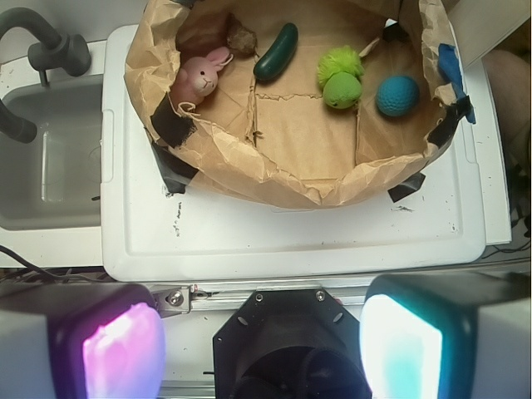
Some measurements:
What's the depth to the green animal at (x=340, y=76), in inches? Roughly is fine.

The distance from the camera to the green animal at (x=340, y=76) is 10 inches.

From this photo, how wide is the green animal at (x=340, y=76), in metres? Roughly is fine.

In reality, the green animal at (x=340, y=76) is 0.04 metres wide.

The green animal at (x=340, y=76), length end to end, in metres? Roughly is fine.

The object referred to as the green animal at (x=340, y=76) is roughly 0.06 metres long.

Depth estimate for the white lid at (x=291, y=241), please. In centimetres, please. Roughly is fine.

From the lens, the white lid at (x=291, y=241) is about 30 centimetres away.

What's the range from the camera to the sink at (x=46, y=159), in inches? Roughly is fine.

Along the camera's viewing axis, the sink at (x=46, y=159) is 15 inches out.

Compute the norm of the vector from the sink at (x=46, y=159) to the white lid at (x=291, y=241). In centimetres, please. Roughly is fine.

Between the sink at (x=46, y=159) and the white lid at (x=291, y=241), the distance is 36 centimetres.

